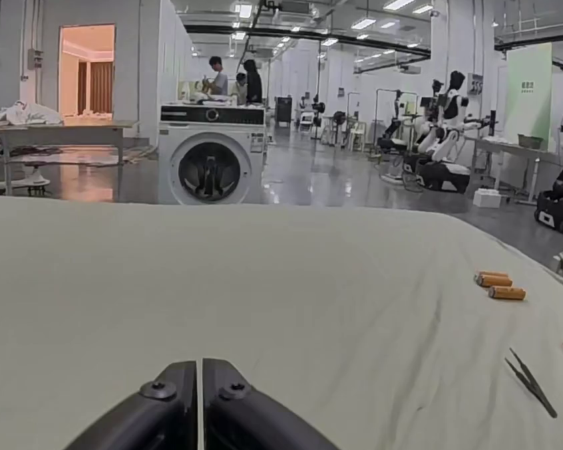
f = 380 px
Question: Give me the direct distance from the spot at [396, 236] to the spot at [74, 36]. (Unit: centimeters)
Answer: My estimate is 754 cm.

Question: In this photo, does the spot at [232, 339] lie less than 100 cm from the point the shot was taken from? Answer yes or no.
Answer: Yes.

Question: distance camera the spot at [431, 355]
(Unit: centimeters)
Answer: Roughly 45 cm.

